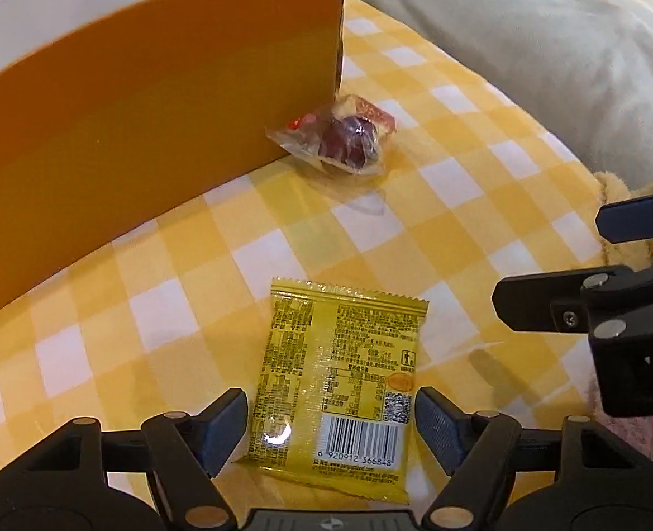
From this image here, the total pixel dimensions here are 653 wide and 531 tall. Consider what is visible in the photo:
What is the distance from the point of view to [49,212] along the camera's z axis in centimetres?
16.5

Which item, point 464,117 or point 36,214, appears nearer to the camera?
point 36,214

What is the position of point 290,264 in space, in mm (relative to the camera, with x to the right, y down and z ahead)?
(-17, -1, 201)

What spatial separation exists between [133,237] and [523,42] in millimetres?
462

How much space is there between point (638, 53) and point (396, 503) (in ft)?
1.885

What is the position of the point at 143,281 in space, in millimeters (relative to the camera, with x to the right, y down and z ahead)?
(-91, 7, 194)

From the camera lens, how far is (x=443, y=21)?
0.462 metres

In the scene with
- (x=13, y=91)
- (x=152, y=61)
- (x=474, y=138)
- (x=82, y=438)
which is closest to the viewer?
(x=82, y=438)

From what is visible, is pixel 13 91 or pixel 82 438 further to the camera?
pixel 13 91

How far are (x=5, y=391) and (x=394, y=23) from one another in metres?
0.408

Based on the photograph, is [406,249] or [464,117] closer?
[406,249]

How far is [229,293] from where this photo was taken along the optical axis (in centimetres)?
19.2

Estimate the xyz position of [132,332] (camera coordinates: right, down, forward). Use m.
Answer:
(-0.092, 0.030, 0.180)

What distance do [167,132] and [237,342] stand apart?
0.102m

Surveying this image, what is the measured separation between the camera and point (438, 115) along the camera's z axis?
0.262 m

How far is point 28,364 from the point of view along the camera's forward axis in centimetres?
16.7

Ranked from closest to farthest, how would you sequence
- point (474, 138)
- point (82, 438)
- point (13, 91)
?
point (82, 438)
point (13, 91)
point (474, 138)

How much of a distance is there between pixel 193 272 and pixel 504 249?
0.526 ft

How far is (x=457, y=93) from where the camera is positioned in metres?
0.279

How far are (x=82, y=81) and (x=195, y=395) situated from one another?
0.454 feet

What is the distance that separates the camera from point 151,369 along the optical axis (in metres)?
0.172

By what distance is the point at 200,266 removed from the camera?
7.82 inches

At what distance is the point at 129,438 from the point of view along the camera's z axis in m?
0.090
